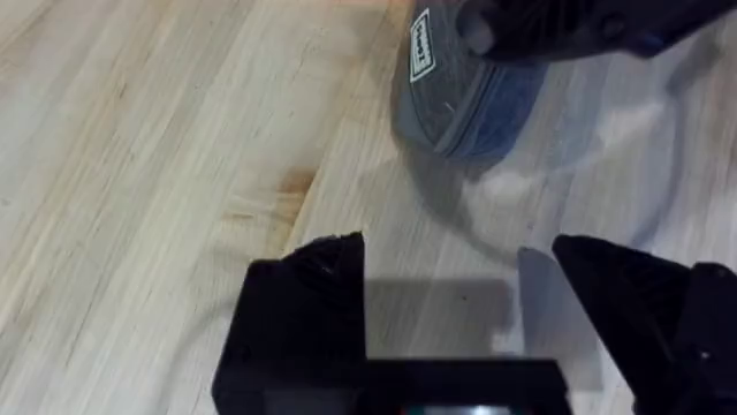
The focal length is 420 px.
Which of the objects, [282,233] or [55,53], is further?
[55,53]

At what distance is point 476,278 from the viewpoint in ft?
0.83

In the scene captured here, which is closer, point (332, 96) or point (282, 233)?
point (282, 233)

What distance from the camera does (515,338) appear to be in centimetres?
24.6

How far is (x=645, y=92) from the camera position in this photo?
28.4cm

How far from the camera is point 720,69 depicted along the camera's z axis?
28.7 centimetres

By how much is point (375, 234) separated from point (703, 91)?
243 mm

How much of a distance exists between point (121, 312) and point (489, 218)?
9.11 inches

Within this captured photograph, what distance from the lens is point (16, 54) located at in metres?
0.29

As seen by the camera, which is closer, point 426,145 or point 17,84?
point 426,145

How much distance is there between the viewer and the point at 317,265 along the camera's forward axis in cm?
16.4

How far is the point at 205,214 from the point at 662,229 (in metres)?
0.29

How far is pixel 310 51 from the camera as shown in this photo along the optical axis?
0.960 ft

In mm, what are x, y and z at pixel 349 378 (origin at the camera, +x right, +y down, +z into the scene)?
(-4, 42, 106)

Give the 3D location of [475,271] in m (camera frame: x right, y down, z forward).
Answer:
(0.067, 0.036, 0.256)

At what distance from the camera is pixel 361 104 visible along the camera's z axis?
28.3cm

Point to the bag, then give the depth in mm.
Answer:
(461, 97), 216 mm

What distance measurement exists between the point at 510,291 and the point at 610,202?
0.09m
